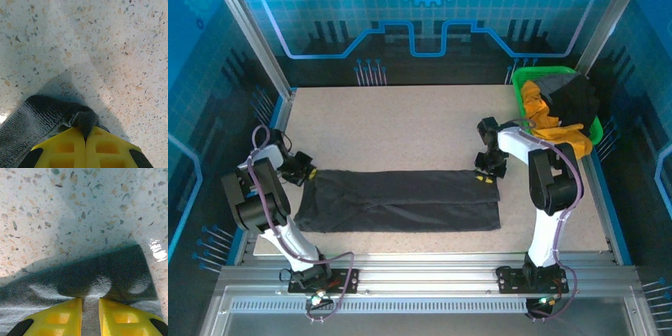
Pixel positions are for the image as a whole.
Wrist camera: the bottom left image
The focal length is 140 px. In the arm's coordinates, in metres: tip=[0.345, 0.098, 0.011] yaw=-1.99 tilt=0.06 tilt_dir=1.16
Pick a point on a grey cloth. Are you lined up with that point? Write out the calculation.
Grey cloth: pixel (109, 269)
Where the gripper would land: (90, 303)
Offset right in the picture ≈ 0.011 m
Offset up in the picture ≈ 0.030 m
Picture right, in the arm's axes = (cos(yaw), sin(yaw)) = (cos(-1.99), sin(-1.99)) = (-0.407, -0.913)
Picture up, in the arm's axes = (-sin(yaw), cos(yaw)) = (0.913, -0.407)
Move = offset right × picture right + offset up × picture up = 0.011 × (-0.407, -0.913) + 0.030 × (0.913, -0.407) = (0.023, -0.022) m
Target = tip + move = (0.345, 0.098) + (0.023, -0.022) = (0.368, 0.076) m
Length of the move = √(0.023² + (-0.022)²) = 0.032 m
Lined up (within 0.02 m)? 0.032 ≥ 0.02, so no
